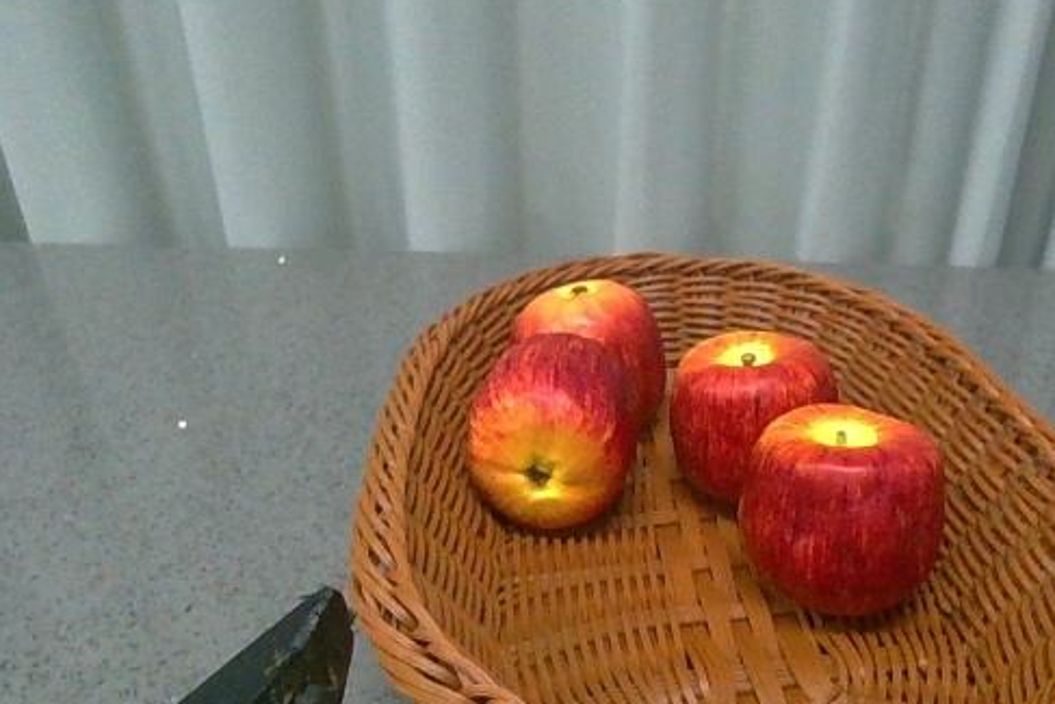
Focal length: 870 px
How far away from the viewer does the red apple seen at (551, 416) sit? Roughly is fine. 12 in
